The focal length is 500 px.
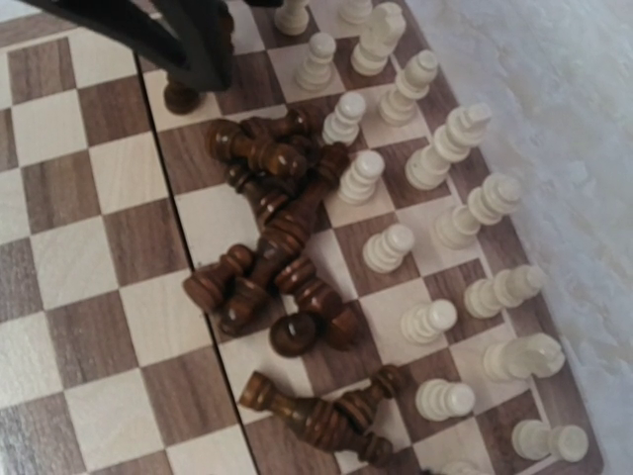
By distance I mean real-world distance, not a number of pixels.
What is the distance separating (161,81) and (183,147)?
0.114 ft

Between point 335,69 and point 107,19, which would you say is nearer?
point 107,19

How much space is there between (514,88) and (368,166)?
15.2 centimetres

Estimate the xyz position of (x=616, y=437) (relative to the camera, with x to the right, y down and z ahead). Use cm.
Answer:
(15.9, 10.5, 22.9)

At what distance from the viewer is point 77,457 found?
16.2 centimetres

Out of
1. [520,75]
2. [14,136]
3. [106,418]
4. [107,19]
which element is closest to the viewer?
[107,19]

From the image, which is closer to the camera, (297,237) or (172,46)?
(172,46)

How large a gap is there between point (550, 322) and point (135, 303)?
0.583 feet

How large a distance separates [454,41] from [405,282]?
166 mm

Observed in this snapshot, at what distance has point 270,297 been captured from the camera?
19.2cm

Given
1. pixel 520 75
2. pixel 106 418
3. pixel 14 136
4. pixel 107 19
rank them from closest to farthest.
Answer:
1. pixel 107 19
2. pixel 106 418
3. pixel 14 136
4. pixel 520 75

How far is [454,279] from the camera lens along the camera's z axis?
0.692ft

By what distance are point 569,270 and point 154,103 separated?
0.735 feet

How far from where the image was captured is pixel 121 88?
20.8cm

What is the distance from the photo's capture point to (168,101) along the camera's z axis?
0.203m

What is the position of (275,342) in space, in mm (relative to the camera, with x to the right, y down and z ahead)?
(-13, 37, 177)

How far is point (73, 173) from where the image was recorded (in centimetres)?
19.3

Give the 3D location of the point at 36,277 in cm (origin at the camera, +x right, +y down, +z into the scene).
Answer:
(-10.6, 1.5, 17.8)

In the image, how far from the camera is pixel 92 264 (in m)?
0.184

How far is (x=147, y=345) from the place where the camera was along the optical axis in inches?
7.05

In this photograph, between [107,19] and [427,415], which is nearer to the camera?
[107,19]

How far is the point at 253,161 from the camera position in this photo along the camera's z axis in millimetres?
186

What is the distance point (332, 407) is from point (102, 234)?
0.358 ft
